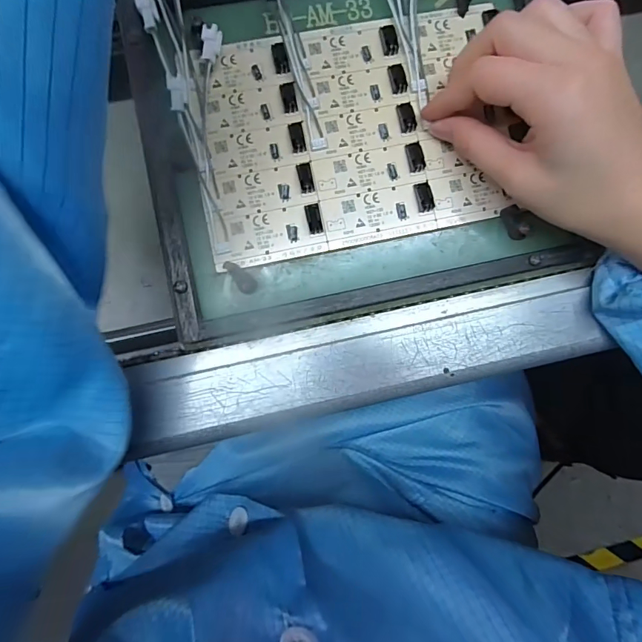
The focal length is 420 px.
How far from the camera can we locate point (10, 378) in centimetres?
15.8

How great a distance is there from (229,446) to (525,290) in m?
0.323

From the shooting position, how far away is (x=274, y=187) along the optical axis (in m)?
0.236

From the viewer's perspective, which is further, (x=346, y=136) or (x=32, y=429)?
(x=346, y=136)

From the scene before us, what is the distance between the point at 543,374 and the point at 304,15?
602 mm

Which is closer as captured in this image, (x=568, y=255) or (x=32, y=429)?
(x=32, y=429)

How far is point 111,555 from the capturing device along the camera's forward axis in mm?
468

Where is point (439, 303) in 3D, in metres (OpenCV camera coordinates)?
(0.069, -0.011, 0.237)

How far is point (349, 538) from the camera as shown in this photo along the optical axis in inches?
11.77

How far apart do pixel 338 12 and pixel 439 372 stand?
0.727ft

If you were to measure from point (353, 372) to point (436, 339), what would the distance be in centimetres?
4.9

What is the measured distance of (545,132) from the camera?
17.6cm

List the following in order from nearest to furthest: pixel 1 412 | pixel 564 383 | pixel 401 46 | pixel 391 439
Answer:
1. pixel 1 412
2. pixel 401 46
3. pixel 391 439
4. pixel 564 383

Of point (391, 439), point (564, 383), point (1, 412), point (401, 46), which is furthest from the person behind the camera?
point (564, 383)

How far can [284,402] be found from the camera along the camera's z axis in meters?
0.231

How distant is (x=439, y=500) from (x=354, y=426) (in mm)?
106

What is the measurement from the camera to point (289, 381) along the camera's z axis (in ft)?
0.757

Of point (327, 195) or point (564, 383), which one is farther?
point (564, 383)

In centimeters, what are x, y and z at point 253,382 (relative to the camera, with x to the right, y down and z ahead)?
(-3.6, 3.2, 23.0)

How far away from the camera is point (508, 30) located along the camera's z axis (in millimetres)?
179

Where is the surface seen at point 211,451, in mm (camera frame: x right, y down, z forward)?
(-106, 125, 430)

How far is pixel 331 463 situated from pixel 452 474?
126 millimetres

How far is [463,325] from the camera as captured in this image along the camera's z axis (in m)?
0.232
